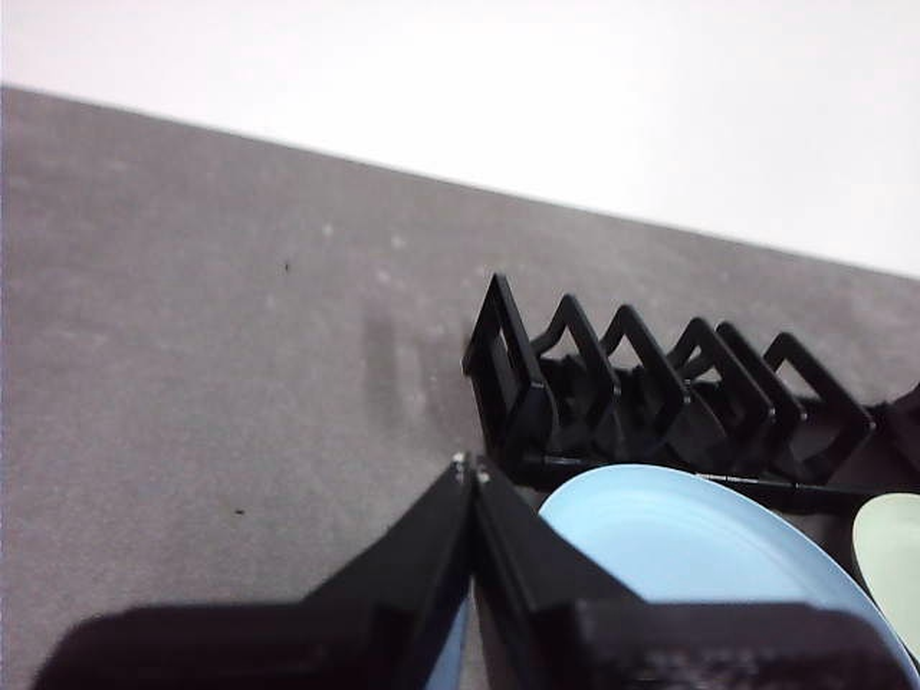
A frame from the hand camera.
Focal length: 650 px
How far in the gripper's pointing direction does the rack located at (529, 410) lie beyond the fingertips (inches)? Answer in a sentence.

The fingertips would draw level with the rack located at (529, 410) after a forward move of 7.9 in.

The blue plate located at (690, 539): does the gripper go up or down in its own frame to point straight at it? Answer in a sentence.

To aim directly at the blue plate located at (690, 539), the end effector must shift, in its own frame, down.

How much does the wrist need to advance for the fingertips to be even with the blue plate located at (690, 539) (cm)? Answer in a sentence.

Along the tool axis, the blue plate located at (690, 539) sits beyond the tool tip by 20.7 cm.

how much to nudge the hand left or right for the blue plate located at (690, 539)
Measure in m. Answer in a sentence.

Taken left-right from the claw, the blue plate located at (690, 539) is located 0.130 m right.

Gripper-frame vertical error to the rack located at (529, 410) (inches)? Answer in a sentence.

In the gripper frame, the vertical correction needed to align with the rack located at (529, 410) is 3.3 in down.

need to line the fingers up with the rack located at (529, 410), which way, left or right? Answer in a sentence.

In this image, the rack located at (529, 410) sits on the gripper's right.

